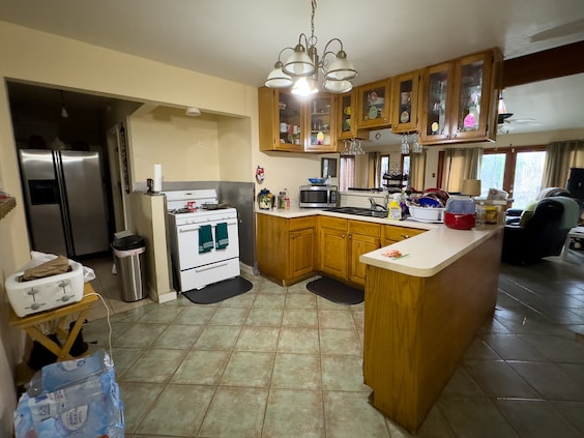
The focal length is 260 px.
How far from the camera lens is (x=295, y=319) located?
2361mm

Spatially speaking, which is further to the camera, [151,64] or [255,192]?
[255,192]

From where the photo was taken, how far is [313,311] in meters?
2.49

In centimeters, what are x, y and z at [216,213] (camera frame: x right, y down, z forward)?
(-84, -6, 293)

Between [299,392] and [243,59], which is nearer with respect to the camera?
[299,392]

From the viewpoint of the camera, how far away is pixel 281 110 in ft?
10.2

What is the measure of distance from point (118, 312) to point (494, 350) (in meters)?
3.16

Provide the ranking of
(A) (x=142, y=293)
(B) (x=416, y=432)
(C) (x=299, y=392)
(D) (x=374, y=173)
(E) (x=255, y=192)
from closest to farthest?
(B) (x=416, y=432)
(C) (x=299, y=392)
(A) (x=142, y=293)
(E) (x=255, y=192)
(D) (x=374, y=173)

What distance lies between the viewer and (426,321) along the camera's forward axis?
1268 millimetres

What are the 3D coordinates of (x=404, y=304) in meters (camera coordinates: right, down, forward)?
(0.54, 0.41, 1.26)

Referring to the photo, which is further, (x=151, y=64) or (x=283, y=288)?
(x=283, y=288)

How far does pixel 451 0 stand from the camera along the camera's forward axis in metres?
1.49

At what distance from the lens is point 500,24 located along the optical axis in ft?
5.64

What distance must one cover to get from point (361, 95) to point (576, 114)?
4159 millimetres

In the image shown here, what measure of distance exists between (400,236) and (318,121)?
1.76 metres

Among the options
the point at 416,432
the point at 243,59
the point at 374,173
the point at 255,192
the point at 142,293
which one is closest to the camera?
the point at 416,432

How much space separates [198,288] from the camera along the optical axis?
2.91 meters

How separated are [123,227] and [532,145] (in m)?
8.34

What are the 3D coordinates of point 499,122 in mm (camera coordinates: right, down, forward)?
(2603, -1210, 3219)

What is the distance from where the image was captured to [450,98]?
2.31 meters

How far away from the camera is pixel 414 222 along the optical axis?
2.37 metres

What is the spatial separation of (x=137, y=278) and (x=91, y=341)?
689 millimetres

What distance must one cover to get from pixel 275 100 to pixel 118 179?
269 cm
